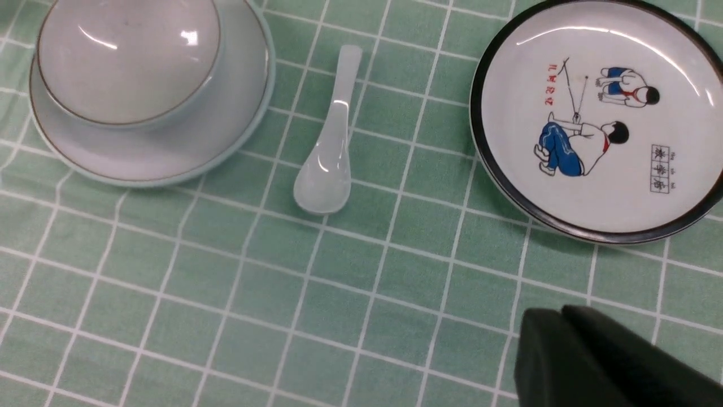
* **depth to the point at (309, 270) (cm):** 36
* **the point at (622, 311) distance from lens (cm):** 36
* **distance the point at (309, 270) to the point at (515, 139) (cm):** 18
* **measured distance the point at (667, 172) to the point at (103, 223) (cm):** 41
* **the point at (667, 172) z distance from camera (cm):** 38
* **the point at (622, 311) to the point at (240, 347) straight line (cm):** 27
